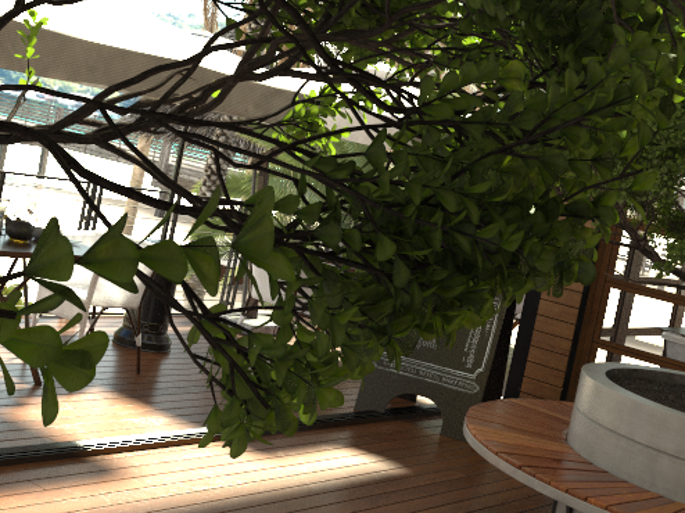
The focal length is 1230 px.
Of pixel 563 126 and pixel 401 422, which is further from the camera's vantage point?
pixel 401 422

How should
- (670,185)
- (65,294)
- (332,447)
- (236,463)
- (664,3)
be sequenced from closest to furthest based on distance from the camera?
(65,294) → (664,3) → (670,185) → (236,463) → (332,447)

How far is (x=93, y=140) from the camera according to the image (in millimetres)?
1742

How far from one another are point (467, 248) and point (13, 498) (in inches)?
171

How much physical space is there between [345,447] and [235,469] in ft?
3.43

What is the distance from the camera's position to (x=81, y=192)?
905 mm

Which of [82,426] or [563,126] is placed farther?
[82,426]

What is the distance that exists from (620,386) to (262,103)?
2.38 m

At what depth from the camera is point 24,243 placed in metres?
6.66

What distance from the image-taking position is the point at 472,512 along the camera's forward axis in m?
6.13

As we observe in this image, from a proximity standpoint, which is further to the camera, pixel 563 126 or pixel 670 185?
pixel 670 185

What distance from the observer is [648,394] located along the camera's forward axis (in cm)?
554

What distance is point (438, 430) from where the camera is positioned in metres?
7.80

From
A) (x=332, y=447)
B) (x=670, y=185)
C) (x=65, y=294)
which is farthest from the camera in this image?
(x=332, y=447)

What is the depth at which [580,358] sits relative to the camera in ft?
29.8

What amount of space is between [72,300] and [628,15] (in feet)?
3.05

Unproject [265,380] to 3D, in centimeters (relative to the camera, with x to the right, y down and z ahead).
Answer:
(-5, 9, 88)

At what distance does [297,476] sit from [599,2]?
511 cm

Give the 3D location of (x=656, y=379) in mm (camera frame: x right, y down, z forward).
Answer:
(1557, 604, 6209)

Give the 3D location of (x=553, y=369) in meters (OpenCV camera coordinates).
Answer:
(1.54, 0.82, 9.08)

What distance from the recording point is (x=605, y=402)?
5.31m

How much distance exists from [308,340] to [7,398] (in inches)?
218

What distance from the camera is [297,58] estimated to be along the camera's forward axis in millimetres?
1585
